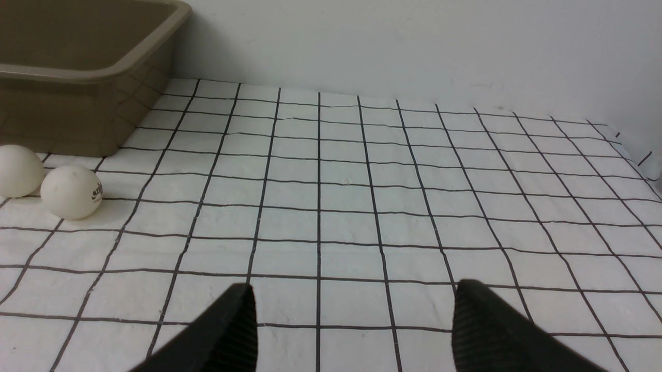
The point at column 417, row 58 is how far from the camera? Give it in inches. Round it. Format: JSON
=> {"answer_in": 22}
is the camera less than 9.3 inches away from the point at column 578, row 179
Format: JSON
=> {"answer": false}
Along the viewing direction, how far away is the point at column 366, row 347? Give it in inches. Round it. Format: JSON
=> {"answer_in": 11}
How much distance separates the camera from the point at column 246, row 170? Give it in inches. Round it. Format: JSON
=> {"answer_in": 17}
please estimate depth for the point at column 426, row 307
Give it in inches. Round it. Format: JSON
=> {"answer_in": 12}
What is the direct line distance between the point at column 578, row 179 and the point at column 417, row 58? Give it in inches. Round it. Format: JSON
=> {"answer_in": 9}
depth of the point at column 382, row 112
Give it in inches. Round it. Format: JSON
=> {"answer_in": 22}
